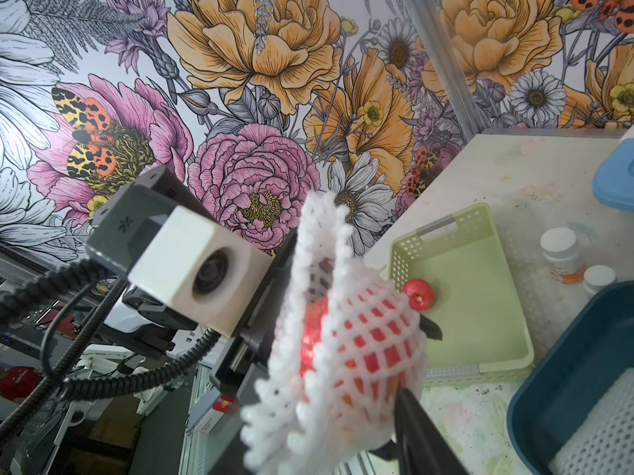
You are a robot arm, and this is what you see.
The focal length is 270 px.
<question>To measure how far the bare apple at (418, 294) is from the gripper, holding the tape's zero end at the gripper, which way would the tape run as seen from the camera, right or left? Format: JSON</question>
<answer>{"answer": "right"}</answer>
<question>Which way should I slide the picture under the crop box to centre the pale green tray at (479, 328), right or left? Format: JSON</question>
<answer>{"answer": "left"}</answer>
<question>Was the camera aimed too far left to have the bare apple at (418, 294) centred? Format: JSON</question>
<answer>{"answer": "yes"}</answer>
